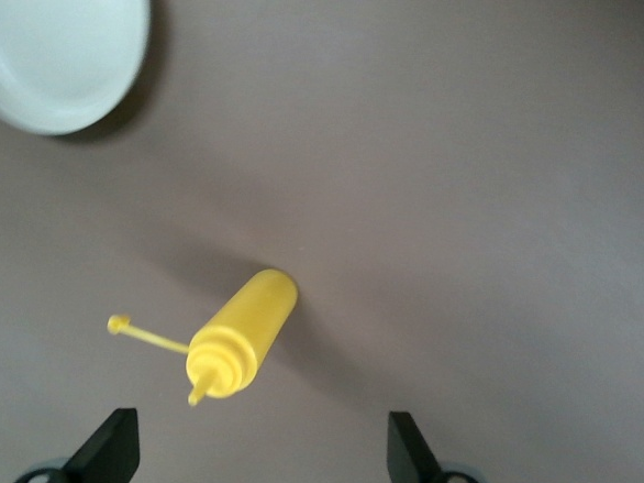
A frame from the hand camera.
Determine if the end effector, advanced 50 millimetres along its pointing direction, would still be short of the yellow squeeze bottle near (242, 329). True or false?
True.
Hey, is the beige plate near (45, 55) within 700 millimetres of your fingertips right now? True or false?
True.
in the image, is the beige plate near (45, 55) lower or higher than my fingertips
Higher.
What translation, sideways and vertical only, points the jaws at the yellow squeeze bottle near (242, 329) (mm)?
left: 22, then up: 6
